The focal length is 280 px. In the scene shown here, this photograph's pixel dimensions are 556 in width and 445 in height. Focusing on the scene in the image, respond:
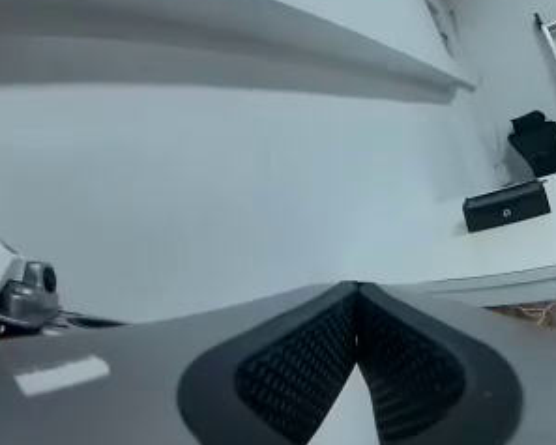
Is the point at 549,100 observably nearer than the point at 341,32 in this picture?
No

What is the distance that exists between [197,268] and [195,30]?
527 millimetres

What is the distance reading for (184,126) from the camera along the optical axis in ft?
1.883

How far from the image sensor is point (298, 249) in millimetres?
721

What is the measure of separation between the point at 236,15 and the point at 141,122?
331 millimetres

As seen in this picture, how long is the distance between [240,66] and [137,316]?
23.15 inches

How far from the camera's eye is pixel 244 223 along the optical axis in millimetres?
641

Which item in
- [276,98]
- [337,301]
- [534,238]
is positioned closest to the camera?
[337,301]

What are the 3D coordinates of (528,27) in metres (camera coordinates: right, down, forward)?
(2.325, -1.791, 1.540)

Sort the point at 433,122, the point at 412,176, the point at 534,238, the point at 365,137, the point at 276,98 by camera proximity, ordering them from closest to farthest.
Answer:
the point at 534,238
the point at 276,98
the point at 365,137
the point at 412,176
the point at 433,122

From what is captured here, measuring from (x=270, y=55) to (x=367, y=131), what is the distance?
1.545ft

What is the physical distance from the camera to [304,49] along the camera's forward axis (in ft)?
2.652

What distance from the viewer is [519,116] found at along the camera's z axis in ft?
6.255

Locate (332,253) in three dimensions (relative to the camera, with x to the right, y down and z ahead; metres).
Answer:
(0.145, 0.087, 0.786)

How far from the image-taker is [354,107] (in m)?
0.955

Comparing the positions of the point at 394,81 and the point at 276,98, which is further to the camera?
the point at 394,81

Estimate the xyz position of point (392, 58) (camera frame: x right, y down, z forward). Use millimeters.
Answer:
(473, -708, 1019)

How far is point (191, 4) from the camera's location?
49.9 centimetres

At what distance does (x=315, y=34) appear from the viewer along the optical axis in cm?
72.0

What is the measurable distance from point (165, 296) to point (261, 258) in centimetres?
21.3

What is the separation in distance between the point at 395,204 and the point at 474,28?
2581 mm

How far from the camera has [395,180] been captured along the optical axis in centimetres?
106.7

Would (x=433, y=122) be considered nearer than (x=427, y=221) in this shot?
No
